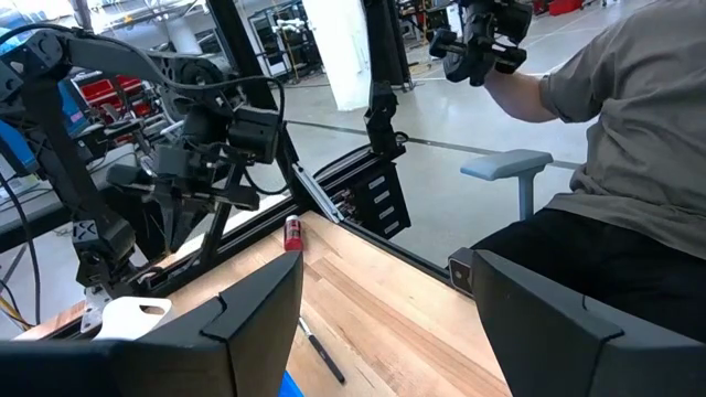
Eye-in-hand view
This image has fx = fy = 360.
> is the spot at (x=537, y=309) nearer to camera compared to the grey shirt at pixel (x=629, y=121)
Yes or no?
yes
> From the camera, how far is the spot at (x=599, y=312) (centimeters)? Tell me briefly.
Along the camera's viewing axis, the spot at (x=599, y=312) is 6.7 cm out.
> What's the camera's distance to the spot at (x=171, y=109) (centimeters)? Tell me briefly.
The spot at (x=171, y=109) is at a depth of 49.6 cm.
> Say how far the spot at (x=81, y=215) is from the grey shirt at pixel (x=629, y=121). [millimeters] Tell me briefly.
distance from the spot at (x=81, y=215) to the grey shirt at pixel (x=629, y=121) is roughly 885 mm
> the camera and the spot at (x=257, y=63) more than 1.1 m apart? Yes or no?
no
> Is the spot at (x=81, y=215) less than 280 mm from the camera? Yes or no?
no
